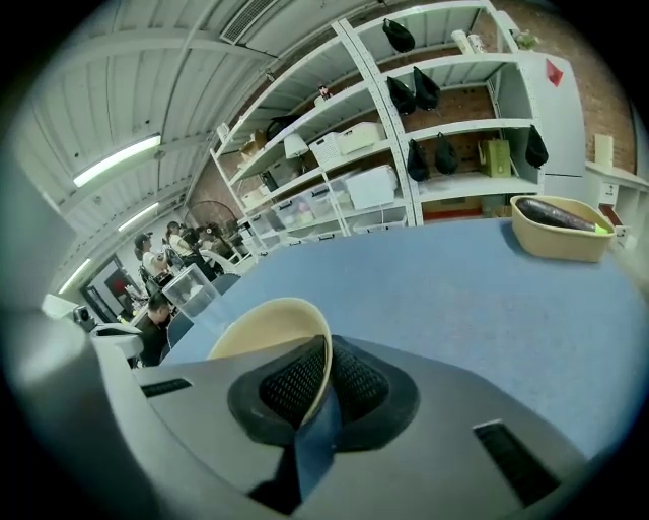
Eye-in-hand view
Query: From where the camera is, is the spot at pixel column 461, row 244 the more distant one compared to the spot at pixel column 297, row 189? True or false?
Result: false
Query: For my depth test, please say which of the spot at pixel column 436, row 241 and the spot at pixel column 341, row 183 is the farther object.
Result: the spot at pixel column 341, row 183
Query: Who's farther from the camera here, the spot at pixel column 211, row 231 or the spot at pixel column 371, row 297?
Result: the spot at pixel column 211, row 231
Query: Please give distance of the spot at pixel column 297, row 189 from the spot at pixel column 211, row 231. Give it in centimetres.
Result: about 149.6 centimetres
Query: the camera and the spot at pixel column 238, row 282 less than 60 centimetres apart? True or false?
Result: true
